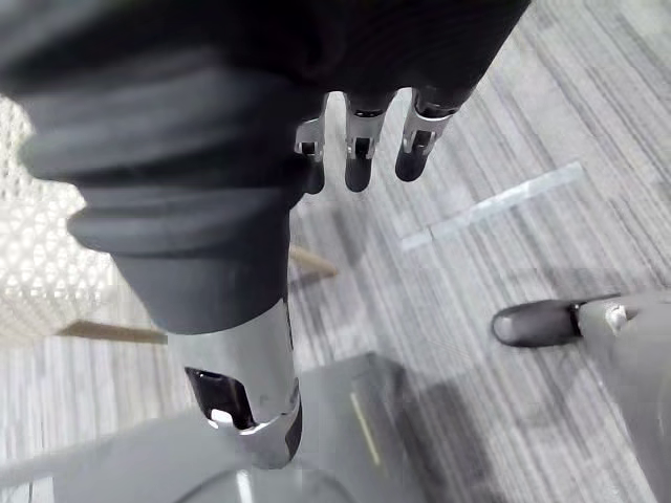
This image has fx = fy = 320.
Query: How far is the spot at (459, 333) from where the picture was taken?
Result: 54.5 cm.
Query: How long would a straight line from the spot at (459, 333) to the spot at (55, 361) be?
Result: 127.8 cm.
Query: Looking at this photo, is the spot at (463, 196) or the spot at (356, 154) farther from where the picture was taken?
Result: The spot at (463, 196).
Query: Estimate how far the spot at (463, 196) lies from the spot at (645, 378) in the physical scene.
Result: 40.6 cm.
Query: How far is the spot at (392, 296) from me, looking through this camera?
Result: 60.6 cm.
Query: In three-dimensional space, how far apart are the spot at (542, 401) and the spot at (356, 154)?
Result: 52.3 cm.
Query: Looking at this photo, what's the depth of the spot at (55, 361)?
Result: 107.5 cm.
